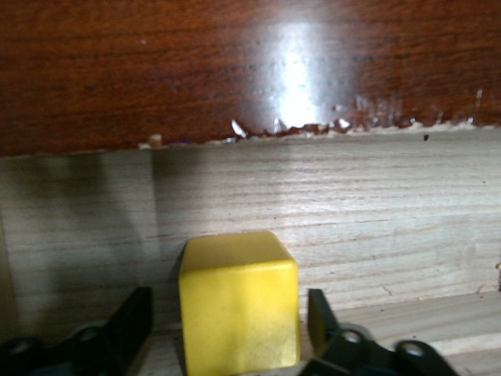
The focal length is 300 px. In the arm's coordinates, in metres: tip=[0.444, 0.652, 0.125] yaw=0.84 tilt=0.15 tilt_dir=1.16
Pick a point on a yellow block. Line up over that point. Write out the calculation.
Yellow block: pixel (237, 278)
Spot straight below the gripper: (232, 299)
Offset right in the image ≈ -0.001 m
Offset up in the image ≈ 0.025 m
Image right, in the arm's axes = (cos(yaw), sin(yaw)) = (cos(0.84), sin(0.84)) = (0.667, 0.745)
Image up, in the arm's axes = (-sin(yaw), cos(yaw)) = (-0.745, 0.667)
Move = offset right · image right + offset up · image up = -0.001 · (0.667, 0.745) + 0.025 · (-0.745, 0.667) = (-0.019, 0.016) m
New position = tip + move = (0.444, 0.652) + (-0.019, 0.016) = (0.425, 0.668) m
Distance to move = √((-0.019)² + 0.016²) = 0.025 m
Lined up already (within 0.02 m)? 0.025 ≥ 0.02, so no
